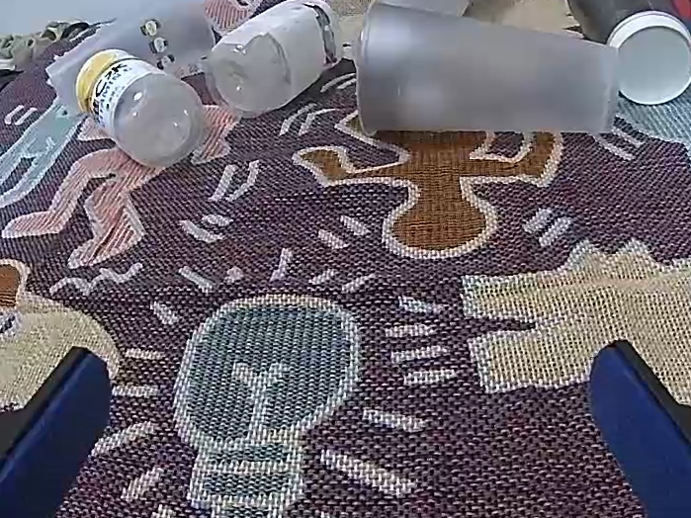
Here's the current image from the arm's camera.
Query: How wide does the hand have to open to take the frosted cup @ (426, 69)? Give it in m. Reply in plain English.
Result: Approximately 0.064 m.
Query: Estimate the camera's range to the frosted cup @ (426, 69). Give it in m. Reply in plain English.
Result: The depth is 0.345 m.
